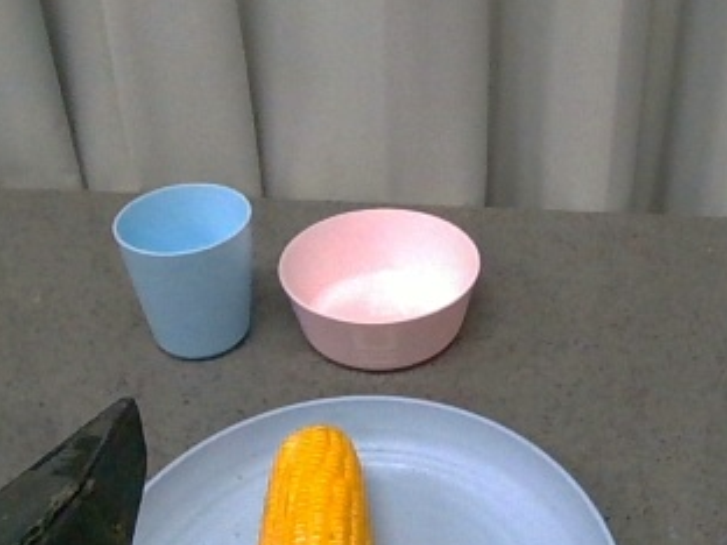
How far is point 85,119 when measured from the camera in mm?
719

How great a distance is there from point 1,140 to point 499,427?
46.6 cm

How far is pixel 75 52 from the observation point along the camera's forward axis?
0.69 meters

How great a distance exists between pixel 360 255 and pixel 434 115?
126 millimetres

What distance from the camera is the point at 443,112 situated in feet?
2.15

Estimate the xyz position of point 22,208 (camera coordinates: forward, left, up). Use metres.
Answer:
(0.717, 0.256, 0.049)

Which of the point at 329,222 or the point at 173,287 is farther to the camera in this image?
the point at 329,222

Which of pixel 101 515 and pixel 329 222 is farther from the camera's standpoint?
pixel 329 222

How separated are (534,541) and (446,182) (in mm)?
332

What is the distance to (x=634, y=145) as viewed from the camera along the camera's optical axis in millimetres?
666

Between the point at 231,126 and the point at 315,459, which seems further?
the point at 231,126

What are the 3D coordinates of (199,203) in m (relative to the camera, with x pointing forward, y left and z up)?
(0.562, 0.097, 0.042)

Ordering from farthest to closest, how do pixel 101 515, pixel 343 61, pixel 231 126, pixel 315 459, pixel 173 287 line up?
pixel 231 126 → pixel 343 61 → pixel 173 287 → pixel 315 459 → pixel 101 515

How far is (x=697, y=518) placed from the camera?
0.44m

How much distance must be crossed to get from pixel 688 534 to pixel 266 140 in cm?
41.9

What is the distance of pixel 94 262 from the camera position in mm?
651

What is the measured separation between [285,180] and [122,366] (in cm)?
22.1

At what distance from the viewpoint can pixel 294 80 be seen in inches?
26.22

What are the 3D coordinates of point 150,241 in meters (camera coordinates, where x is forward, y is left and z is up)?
(0.553, 0.124, 0.019)

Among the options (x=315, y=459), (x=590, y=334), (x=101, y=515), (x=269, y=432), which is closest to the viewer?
(x=101, y=515)

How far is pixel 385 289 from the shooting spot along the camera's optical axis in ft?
1.96

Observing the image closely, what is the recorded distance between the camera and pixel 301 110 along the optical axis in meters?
0.68

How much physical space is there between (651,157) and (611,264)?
116 mm
